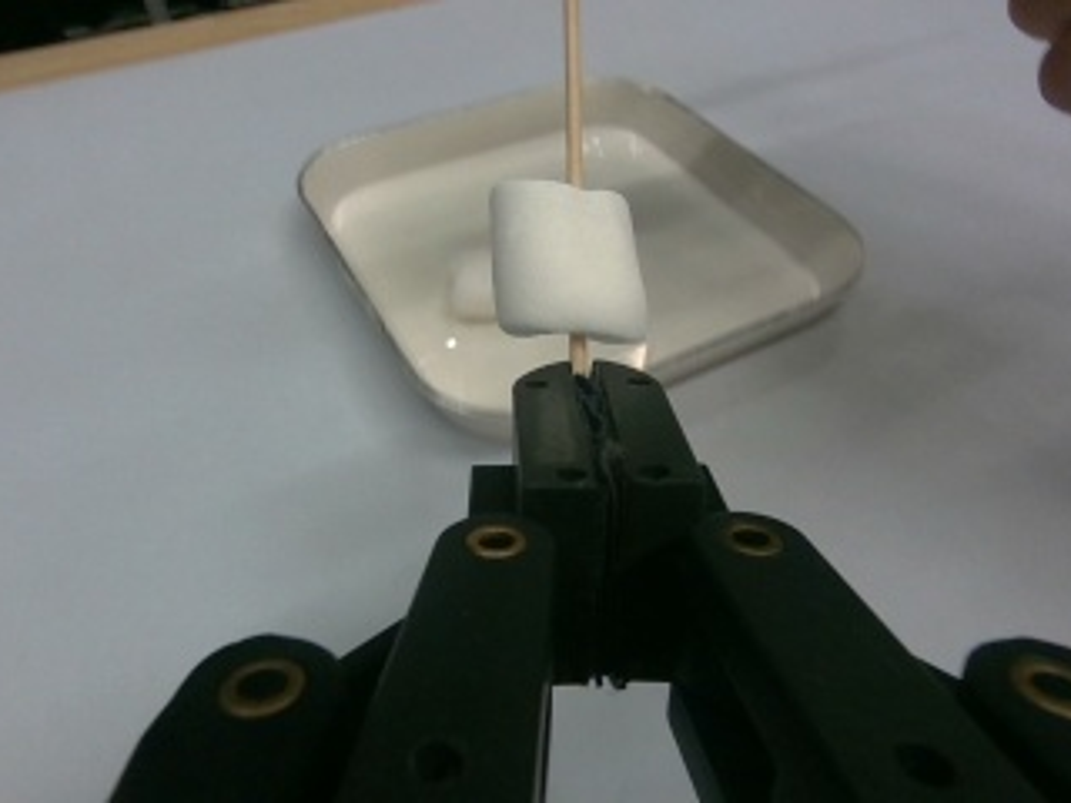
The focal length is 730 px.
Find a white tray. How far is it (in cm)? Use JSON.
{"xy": [751, 255], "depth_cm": 24.8}
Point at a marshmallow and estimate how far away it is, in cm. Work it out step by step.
Position in the image: (567, 292)
Endpoints: (493, 262), (637, 262)
Size in pixels = 637 - 493 = 144 px
Real size ≈ 2.5 cm
Distance from the camera = focal length * real size / size in pixels = 730 * 2.5 / 144 = 12.7 cm
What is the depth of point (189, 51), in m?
0.358
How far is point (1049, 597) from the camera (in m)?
0.169
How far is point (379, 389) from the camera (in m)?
0.210
